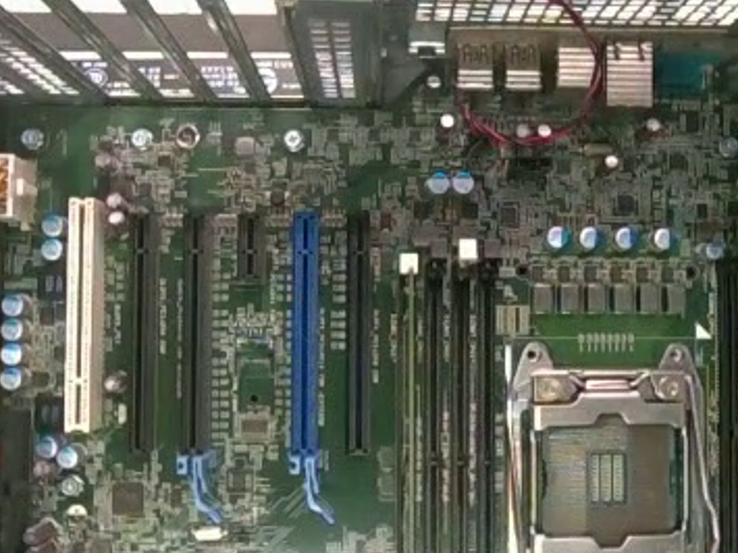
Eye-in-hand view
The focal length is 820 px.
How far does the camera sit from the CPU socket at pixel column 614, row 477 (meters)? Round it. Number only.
0.31
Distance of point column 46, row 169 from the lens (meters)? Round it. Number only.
0.32
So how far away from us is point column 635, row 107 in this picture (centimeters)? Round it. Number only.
29
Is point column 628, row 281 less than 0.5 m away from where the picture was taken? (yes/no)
yes
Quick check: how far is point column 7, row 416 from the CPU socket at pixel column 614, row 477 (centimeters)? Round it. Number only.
23
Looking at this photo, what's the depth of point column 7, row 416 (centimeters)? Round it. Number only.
30
